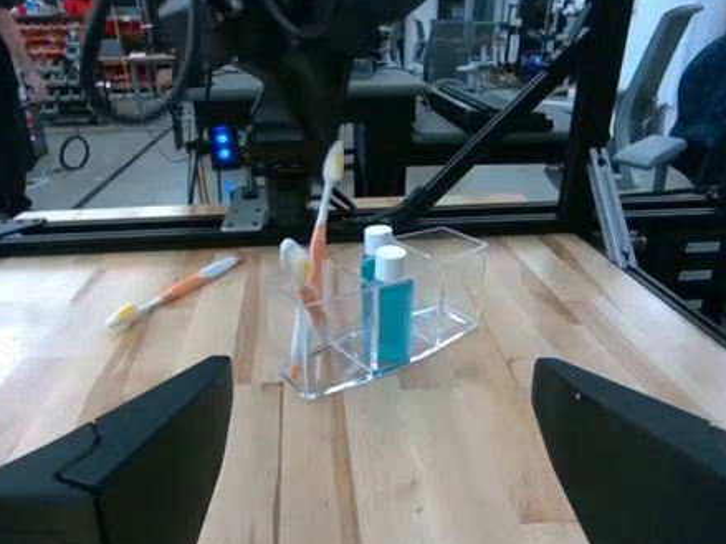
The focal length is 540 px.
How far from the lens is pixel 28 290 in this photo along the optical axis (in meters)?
0.53

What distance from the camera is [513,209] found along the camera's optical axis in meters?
0.72

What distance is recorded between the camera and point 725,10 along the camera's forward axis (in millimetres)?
2213

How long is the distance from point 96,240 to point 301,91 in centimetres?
38.7

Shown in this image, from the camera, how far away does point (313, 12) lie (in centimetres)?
32.6

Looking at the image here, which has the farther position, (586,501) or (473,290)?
(473,290)

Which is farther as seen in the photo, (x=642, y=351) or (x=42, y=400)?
(x=642, y=351)

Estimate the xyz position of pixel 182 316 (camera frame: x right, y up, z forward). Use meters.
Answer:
(-0.169, -0.042, 0.491)

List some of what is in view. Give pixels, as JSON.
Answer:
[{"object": "clear plastic holder", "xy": [422, 314]}]

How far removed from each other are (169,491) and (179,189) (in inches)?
147.38

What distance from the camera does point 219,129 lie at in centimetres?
93.3

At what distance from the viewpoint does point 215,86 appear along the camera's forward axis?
0.93 m

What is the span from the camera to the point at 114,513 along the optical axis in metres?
0.06

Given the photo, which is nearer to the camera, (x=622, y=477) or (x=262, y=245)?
(x=622, y=477)

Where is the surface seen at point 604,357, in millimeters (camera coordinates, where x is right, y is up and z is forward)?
(193, -69, 436)

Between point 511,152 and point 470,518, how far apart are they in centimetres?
72.8

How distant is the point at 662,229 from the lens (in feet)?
2.24

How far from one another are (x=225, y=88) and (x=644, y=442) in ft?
3.12
